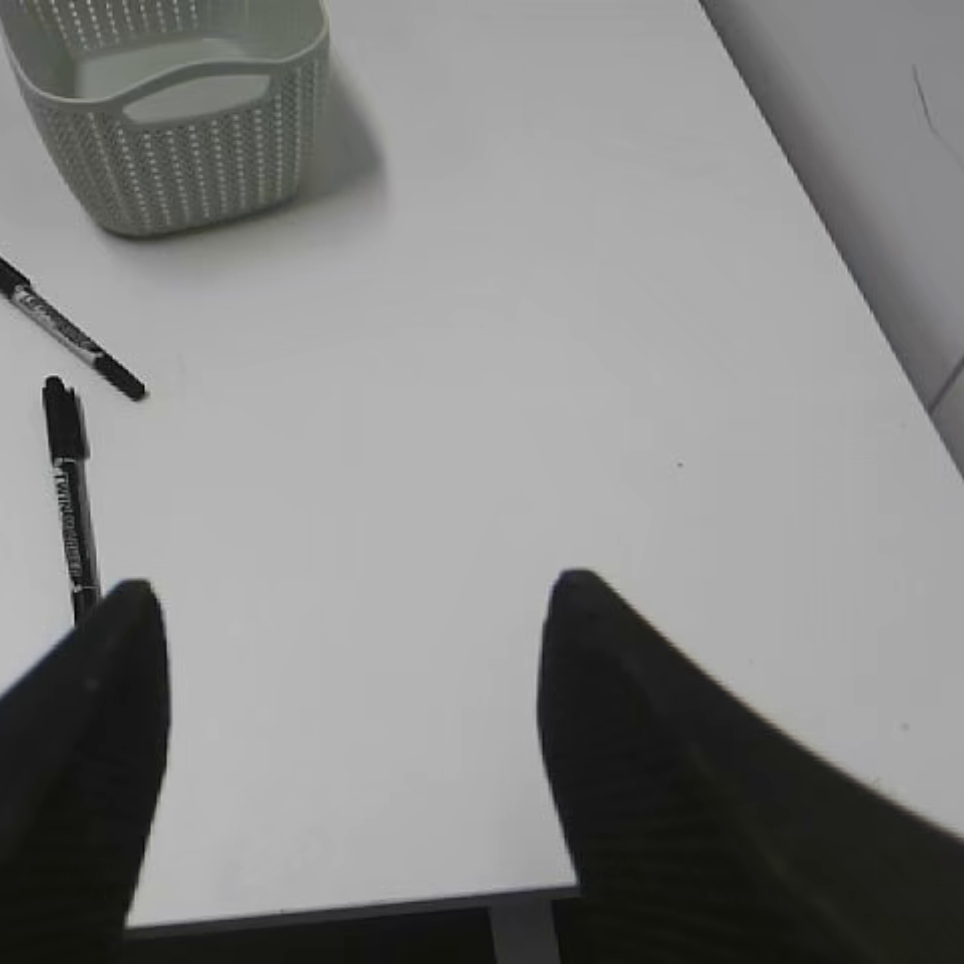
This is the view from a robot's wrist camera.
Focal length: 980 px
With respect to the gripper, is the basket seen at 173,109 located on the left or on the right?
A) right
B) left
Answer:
B)
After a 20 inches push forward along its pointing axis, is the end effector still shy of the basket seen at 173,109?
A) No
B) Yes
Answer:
A)
